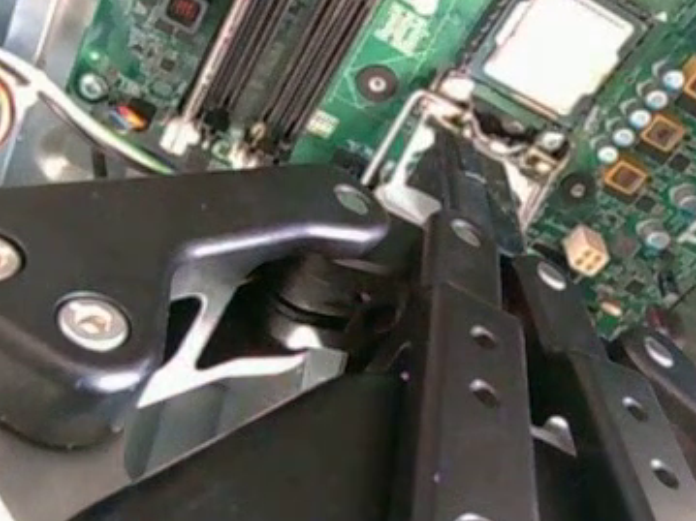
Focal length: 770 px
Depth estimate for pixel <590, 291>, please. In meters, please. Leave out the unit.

0.273

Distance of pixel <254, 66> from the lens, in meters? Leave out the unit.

0.221

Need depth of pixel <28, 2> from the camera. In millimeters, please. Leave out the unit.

225

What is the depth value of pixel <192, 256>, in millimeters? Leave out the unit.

93

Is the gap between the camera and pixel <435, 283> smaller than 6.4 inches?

yes

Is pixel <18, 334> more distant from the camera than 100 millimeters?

no

